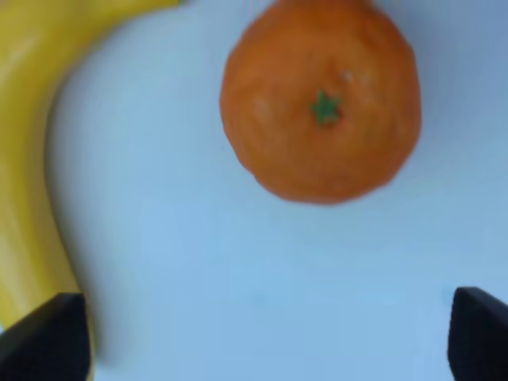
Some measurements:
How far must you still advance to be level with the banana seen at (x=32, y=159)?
about 3.8 in
